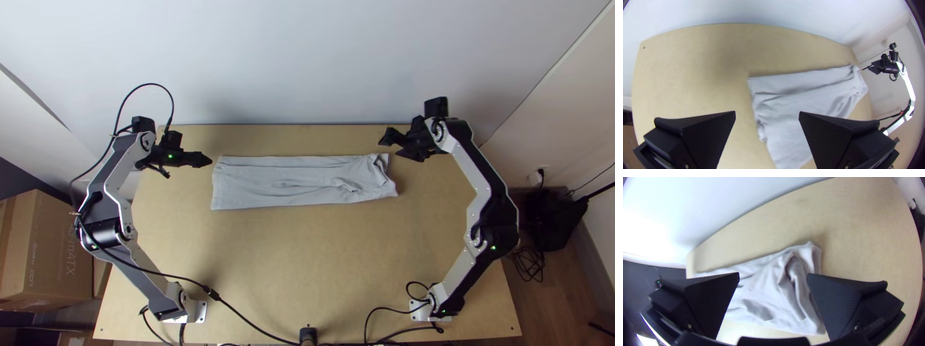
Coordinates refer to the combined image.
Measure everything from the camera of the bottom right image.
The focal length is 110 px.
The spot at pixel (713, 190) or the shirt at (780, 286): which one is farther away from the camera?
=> spot at pixel (713, 190)
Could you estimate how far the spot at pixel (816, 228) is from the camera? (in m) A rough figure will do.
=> 0.21
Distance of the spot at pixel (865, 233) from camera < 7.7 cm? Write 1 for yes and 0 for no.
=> 0
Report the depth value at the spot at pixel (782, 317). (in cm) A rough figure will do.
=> 22
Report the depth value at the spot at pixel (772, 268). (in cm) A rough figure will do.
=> 22
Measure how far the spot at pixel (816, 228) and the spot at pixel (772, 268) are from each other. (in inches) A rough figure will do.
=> 5
